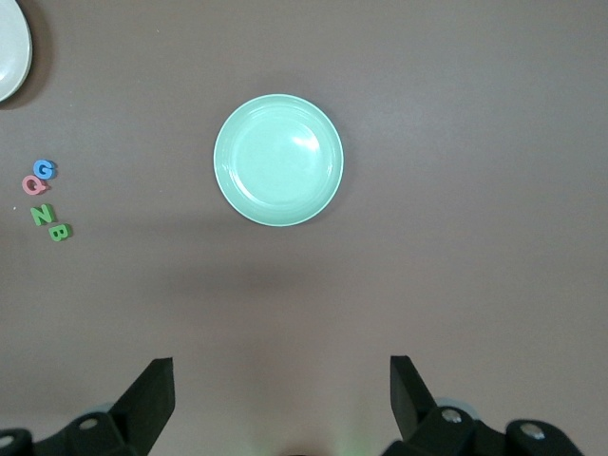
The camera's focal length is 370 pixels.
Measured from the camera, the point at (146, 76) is 0.570 m away.
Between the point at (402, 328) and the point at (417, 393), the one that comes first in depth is the point at (417, 393).
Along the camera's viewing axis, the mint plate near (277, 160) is 0.580 m out.
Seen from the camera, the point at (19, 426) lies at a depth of 0.699 m.
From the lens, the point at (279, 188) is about 0.587 m away.
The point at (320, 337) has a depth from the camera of 0.634 m.
